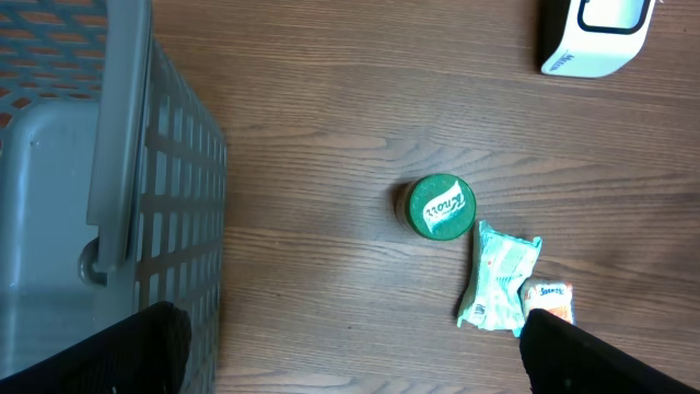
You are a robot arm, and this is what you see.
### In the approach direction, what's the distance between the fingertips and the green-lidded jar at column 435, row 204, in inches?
Around 9.0 in to go.

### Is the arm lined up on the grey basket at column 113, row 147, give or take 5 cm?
no

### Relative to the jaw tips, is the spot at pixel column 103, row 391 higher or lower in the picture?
The spot at pixel column 103, row 391 is lower in the picture.

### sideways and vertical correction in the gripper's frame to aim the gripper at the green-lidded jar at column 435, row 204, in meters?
Go 0.080 m right and 0.081 m down.

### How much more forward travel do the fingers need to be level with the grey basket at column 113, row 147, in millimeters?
71 mm.

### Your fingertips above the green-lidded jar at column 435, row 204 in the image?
No.

